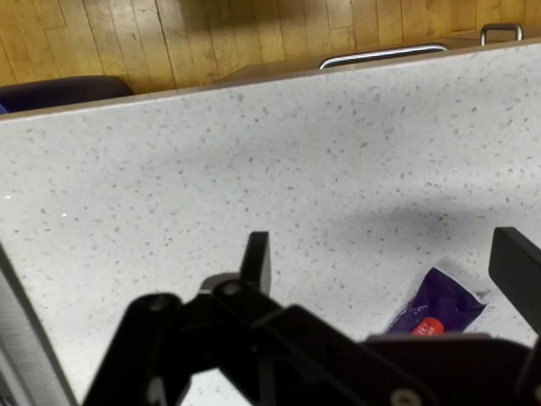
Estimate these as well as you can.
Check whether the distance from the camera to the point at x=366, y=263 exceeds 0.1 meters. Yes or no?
yes
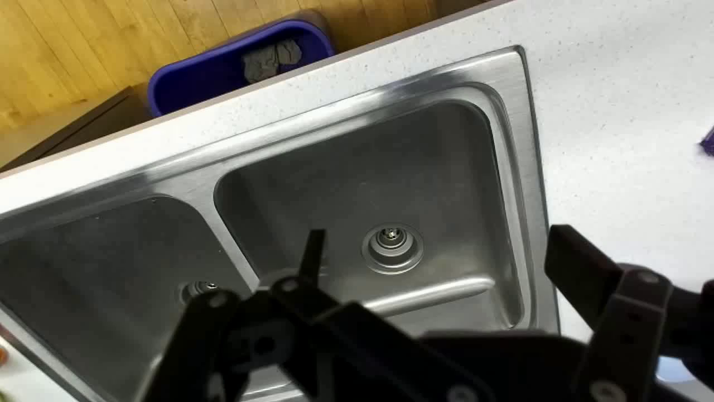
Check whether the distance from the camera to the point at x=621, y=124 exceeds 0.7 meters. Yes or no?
no
